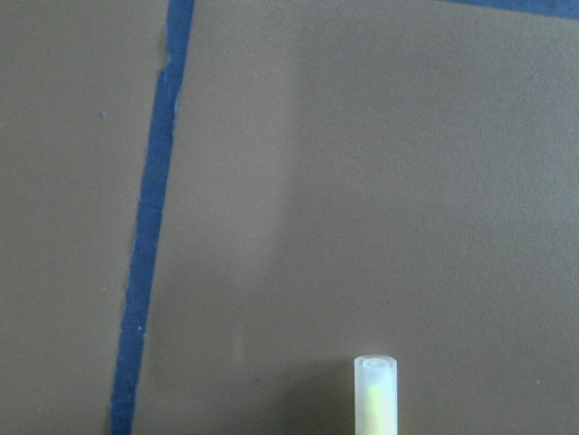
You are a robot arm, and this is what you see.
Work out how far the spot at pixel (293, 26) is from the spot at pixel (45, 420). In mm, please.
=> 184
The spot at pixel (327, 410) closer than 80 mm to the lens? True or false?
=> false
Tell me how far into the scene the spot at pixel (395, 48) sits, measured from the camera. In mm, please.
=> 160
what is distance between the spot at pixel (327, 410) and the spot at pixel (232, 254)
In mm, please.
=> 71
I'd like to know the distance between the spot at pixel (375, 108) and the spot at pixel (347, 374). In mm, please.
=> 103
